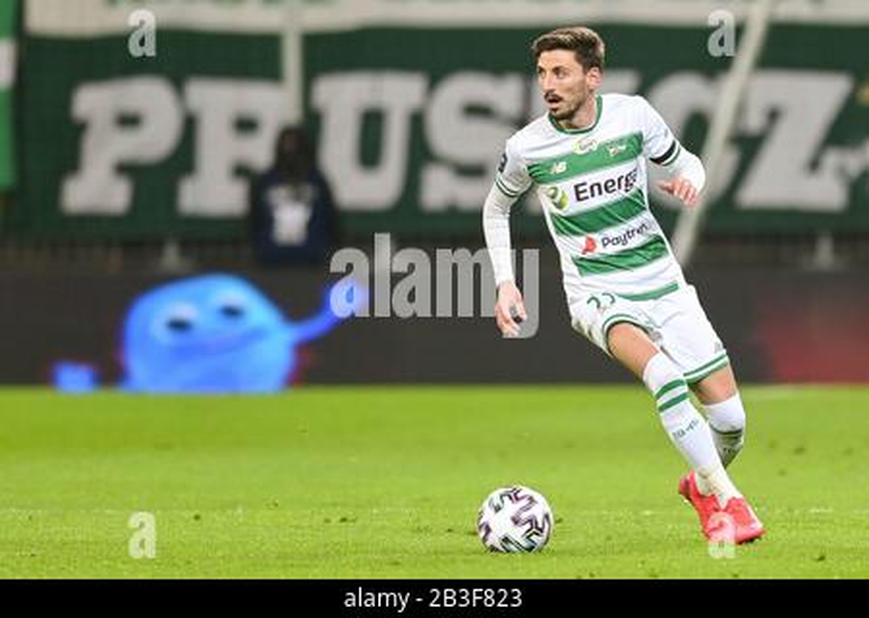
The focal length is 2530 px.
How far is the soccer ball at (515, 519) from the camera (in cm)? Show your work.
Endpoints: (476, 519), (554, 519)
Real size: about 32.6 cm
Size in the image = 554 - 476 = 78 px
Depth = focal length * real size / size in the image = 2530 * 32.6 / 78 = 1057.4 cm
